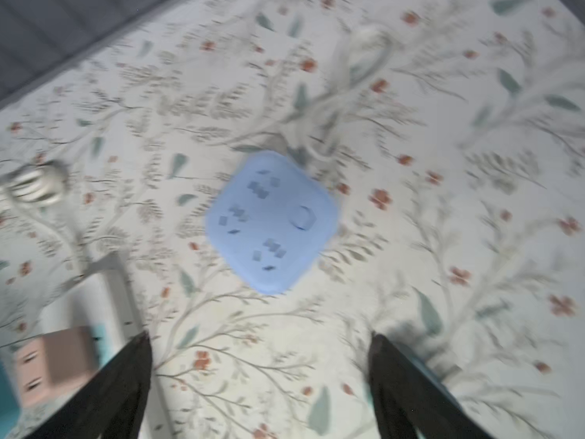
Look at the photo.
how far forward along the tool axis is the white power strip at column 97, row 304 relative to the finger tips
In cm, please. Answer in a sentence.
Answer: The white power strip at column 97, row 304 lies ahead of the gripper tips, along the gripper axis, by 11.6cm.
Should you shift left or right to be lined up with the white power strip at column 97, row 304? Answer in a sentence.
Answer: Compared with the jaws, the white power strip at column 97, row 304 is off to the left.
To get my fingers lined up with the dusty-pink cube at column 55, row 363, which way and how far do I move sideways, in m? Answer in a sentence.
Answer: The sideways correction needed to align the end effector with the dusty-pink cube at column 55, row 363 is 0.152m to the left.
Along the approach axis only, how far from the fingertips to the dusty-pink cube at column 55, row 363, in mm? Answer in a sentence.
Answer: The approach-axis offset between the TCP and the dusty-pink cube at column 55, row 363 is 65mm.
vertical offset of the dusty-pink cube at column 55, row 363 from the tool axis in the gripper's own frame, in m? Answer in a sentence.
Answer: The TCP, moving up or down in gripper coordinates to center on the dusty-pink cube at column 55, row 363, needs to go 0.106m down.
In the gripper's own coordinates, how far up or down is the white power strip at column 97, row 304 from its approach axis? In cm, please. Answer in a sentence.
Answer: In the tool frame, the vertical correction needed to align with the white power strip at column 97, row 304 is 10.5cm down.
